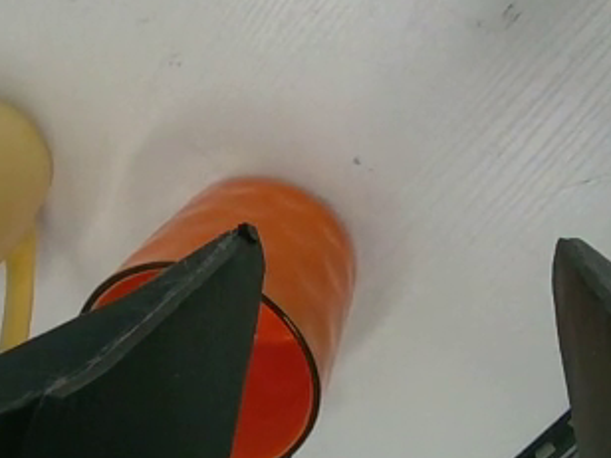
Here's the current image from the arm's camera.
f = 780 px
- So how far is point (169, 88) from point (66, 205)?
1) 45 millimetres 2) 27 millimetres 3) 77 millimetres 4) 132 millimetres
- 3
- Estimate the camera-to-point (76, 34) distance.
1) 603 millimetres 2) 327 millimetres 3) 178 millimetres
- 2
